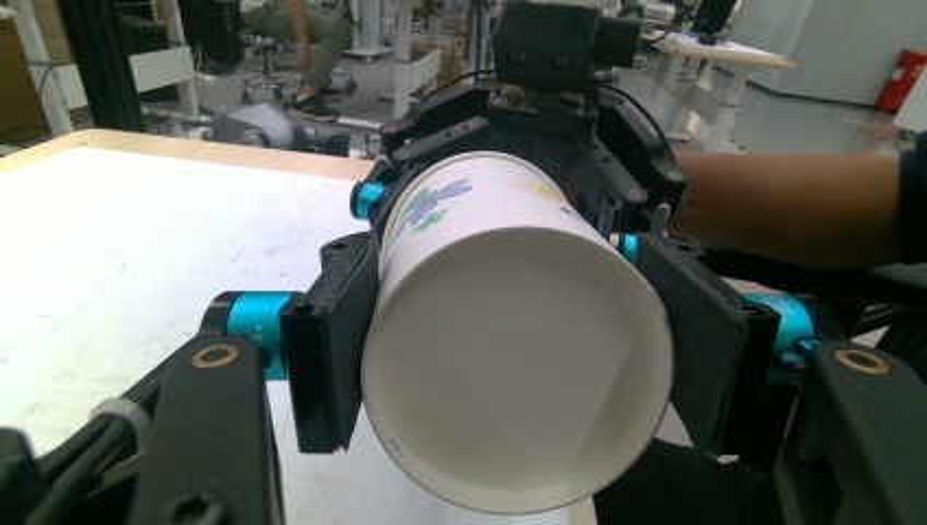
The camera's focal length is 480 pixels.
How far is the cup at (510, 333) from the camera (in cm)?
8.5
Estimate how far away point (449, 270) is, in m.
0.078
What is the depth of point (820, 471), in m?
0.067
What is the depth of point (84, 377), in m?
0.253
